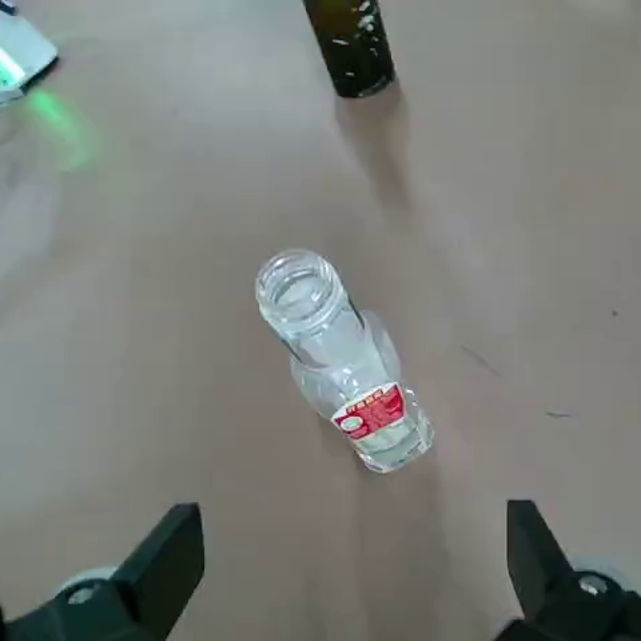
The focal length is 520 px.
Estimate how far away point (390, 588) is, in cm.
34.2
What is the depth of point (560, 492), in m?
0.349
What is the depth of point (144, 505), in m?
0.420
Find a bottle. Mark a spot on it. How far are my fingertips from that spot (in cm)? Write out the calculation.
Where the fingertips would meet: at (359, 504), depth ≈ 15.6 cm
Bottle: at (346, 366), depth ≈ 27.6 cm
Forward = object depth - fingertip depth = 27.6 - 15.6 = 12.0 cm
Right of the fingertips ≈ -1.3 cm
Down from the fingertips ≈ -3.1 cm
Distance = sqrt(forward^2 + right^2 + down^2) = sqrt(12.0^2 + (-1.3)^2 + (-3.1)^2) = 12.5 cm
